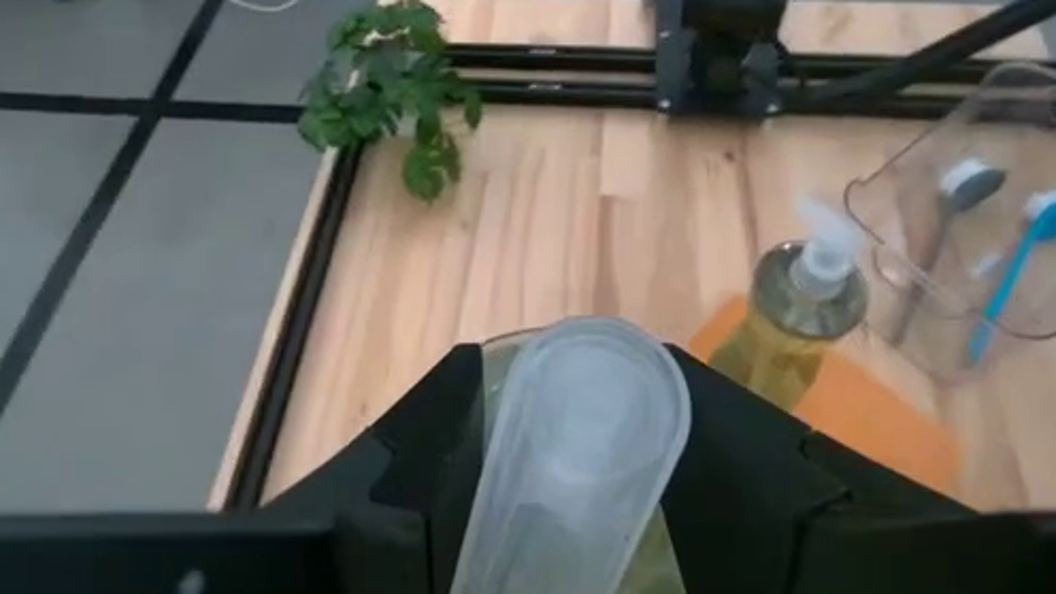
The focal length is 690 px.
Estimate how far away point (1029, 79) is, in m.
0.606
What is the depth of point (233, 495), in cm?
52.5
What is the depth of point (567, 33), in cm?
79.7
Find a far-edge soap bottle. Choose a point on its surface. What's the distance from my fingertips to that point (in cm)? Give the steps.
Where the fingertips would meet: pixel (572, 382), depth ≈ 11.0 cm
Far-edge soap bottle: pixel (807, 299), depth ≈ 37.0 cm
Ahead = object depth − fingertip depth = 37.0 − 11.0 = 26.0 cm
Right of the fingertips ≈ 15.1 cm
Down from the fingertips ≈ 0.1 cm
Total distance = √(ahead² + right² + down²) = √(26.0² + 15.1² + 0.1²) = 30.1 cm
